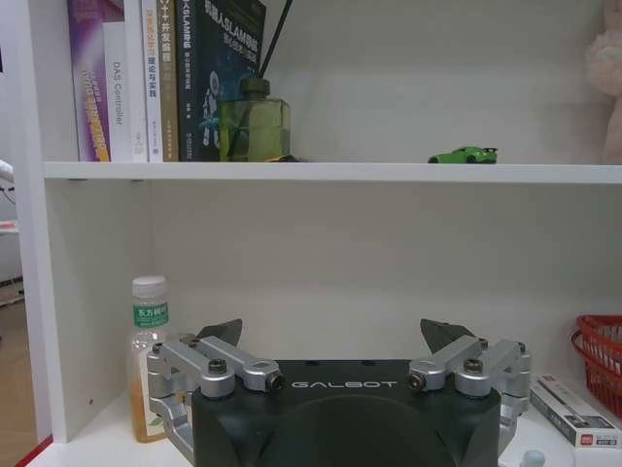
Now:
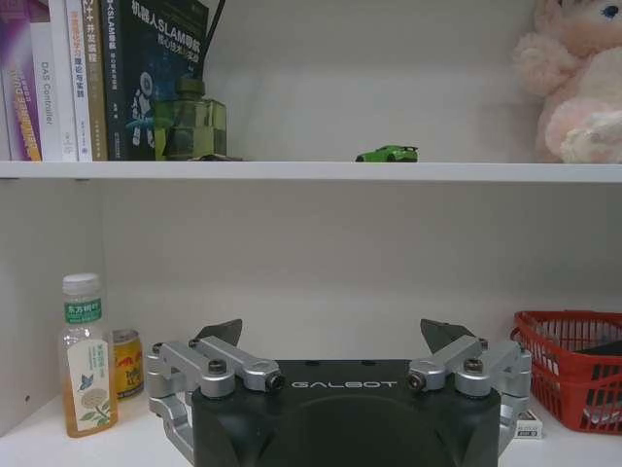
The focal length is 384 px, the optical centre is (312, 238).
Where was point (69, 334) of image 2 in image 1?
[138, 337]
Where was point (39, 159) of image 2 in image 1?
[107, 159]
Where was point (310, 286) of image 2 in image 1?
[364, 289]
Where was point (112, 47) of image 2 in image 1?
[186, 46]
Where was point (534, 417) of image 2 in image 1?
[611, 425]
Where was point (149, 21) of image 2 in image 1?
[217, 20]
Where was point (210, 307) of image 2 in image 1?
[261, 310]
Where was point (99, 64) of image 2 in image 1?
[173, 64]
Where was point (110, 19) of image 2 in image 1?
[185, 18]
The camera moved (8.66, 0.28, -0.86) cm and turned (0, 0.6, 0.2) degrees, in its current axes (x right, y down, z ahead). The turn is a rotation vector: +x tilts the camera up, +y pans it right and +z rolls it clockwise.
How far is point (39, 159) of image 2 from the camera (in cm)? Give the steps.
Match in image 1: (107, 159)
Lens distortion: small
Corrected for the turn = (107, 159) rotated by (0, -0.6, -0.2) degrees = (102, 159)
Shift in x = 102 - 39 = 63 px
Pixels from centre = 102 - 312 = -210 px
Depth = (focal length * move right - pixels from centre * move ahead) / shift = (384 * 8.66 - (-210) * (-0.86)) / 63 = (3325.44 - 180.6) / 63 = 3144.84 / 63 = 49.9 cm
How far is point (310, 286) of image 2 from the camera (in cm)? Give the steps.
Match in image 1: (364, 289)
Lens distortion: small
Corrected for the turn = (364, 289) rotated by (0, -0.6, -0.2) degrees = (360, 289)
Shift in x = 360 - 310 = 50 px
Pixels from centre = 360 - 312 = 48 px
Depth = (focal length * move right - pixels from centre * move ahead) / shift = (384 * 8.66 - 48 * (-0.86)) / 50 = (3325.44 - (-41.28)) / 50 = 3366.72 / 50 = 67.3 cm
